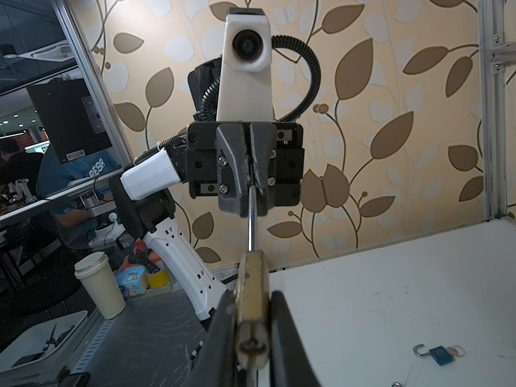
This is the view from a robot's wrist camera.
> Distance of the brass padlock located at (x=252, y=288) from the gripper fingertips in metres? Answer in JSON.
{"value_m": 0.010}
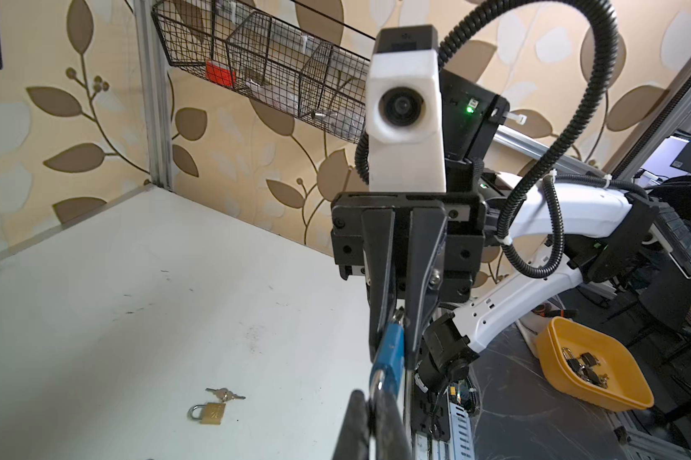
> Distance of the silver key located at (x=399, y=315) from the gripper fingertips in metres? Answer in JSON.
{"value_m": 0.043}
